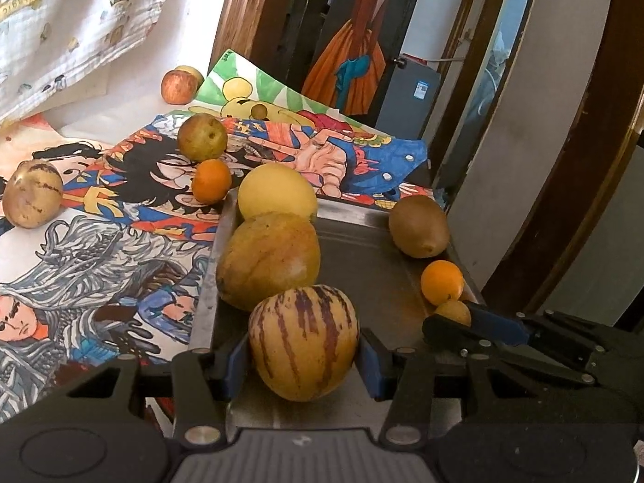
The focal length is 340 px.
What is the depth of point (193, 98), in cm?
52.4
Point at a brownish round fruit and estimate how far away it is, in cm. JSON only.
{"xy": [419, 229], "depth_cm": 26.8}
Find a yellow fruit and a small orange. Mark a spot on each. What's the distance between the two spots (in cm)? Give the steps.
Yellow fruit: at (304, 333), depth ≈ 12.0 cm
Small orange: at (211, 181), depth ≈ 26.3 cm
Gap in the image plane ≈ 11.3 cm
Depth gap = 26.3 − 12.0 = 14.3 cm
Straight-line distance = √(gap in the image plane² + depth gap²) = √(11.3² + 14.3²) = 18.2 cm
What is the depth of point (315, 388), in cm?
12.2
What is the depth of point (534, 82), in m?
1.034
